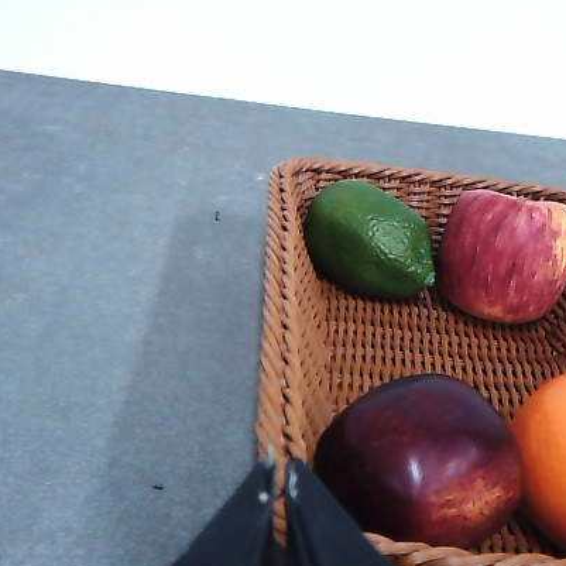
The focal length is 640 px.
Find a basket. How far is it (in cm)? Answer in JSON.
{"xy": [332, 343], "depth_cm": 33.3}
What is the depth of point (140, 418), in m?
0.290
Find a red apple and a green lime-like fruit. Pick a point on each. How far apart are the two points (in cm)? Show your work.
Red apple: pixel (508, 251), depth: about 32.8 cm
Green lime-like fruit: pixel (367, 240), depth: about 34.6 cm
Difference across the image: about 7.0 cm
Depth difference = 34.6 - 32.8 = 1.8 cm
Total distance = sqrt(difference across the image^2 + depth difference^2) = sqrt(7.0^2 + 1.8^2) = 7.2 cm
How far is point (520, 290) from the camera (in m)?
0.333
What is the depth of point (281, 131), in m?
0.630
